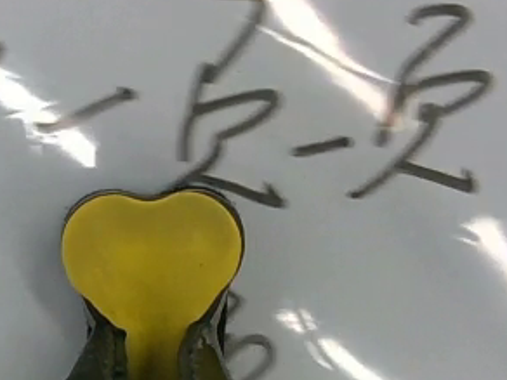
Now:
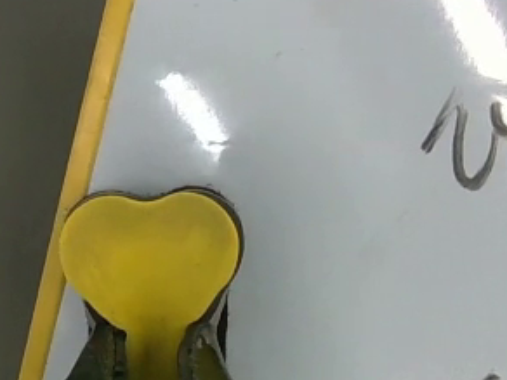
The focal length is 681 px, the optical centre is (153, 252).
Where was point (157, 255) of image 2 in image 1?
moved
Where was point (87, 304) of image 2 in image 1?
moved
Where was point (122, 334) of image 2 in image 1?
on the gripper
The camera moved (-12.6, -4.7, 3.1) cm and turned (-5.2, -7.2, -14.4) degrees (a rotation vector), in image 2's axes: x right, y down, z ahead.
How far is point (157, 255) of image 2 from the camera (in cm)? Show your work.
In image 1: it moved, so can't triangulate
Depth by eye ~ 13.1 cm
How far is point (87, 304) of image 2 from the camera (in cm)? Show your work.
In image 1: it moved, so can't triangulate
Depth by eye ~ 13.7 cm
